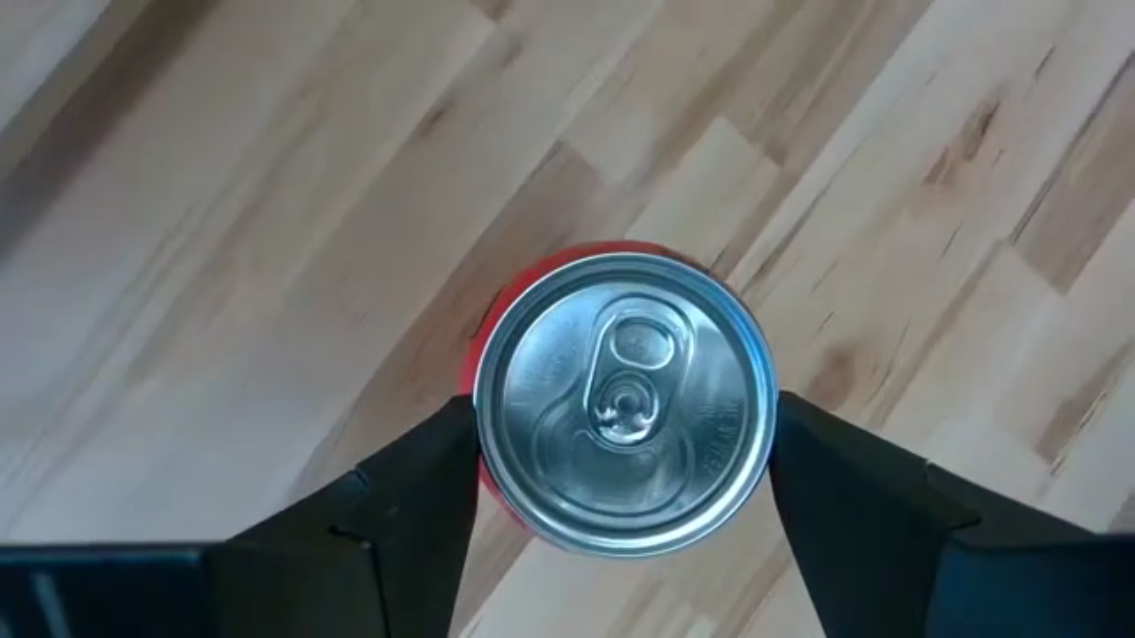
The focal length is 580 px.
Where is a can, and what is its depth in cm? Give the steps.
Pixel: (621, 378)
Edges: (589, 245), (656, 553)
Apparent size = √((656 − 589)² + (553 − 245)²) = 315 px
Actual size ≈ 5.5 cm
Depth = focal length × actual size / apparent size = 580 × 5.5 / 315 = 10.1 cm
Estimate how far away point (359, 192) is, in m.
0.210
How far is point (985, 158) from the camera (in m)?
0.248
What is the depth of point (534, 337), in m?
0.100
